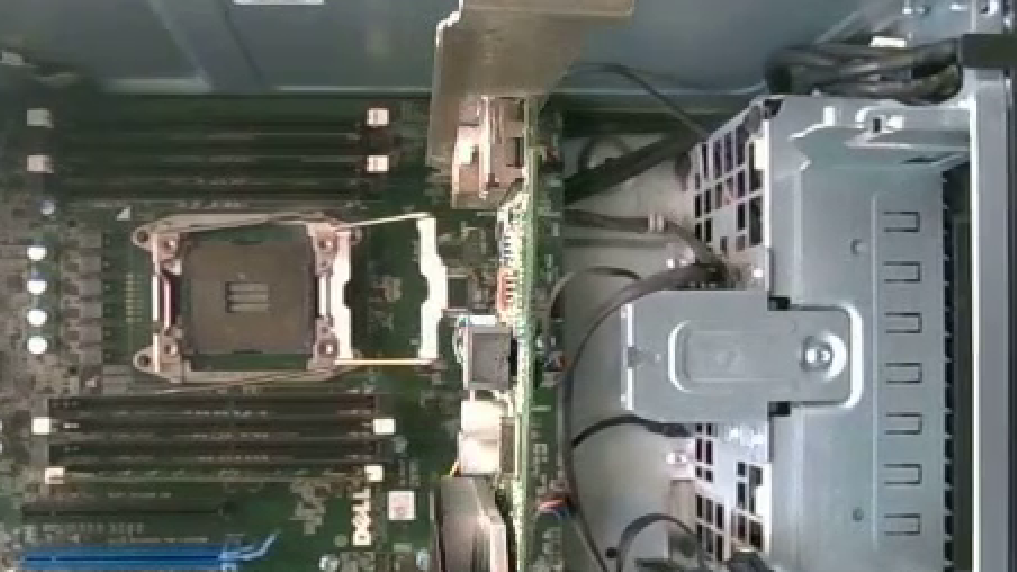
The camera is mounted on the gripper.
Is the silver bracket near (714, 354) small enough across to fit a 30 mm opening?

no

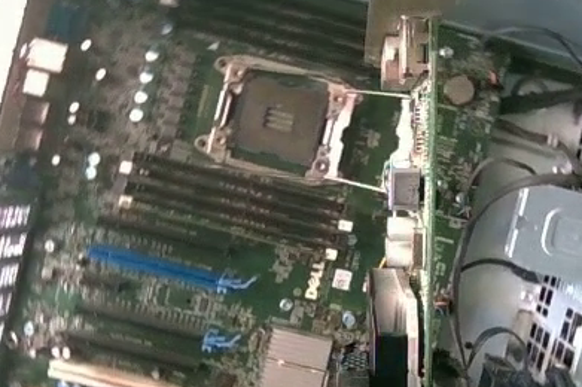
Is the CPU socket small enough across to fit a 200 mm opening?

yes

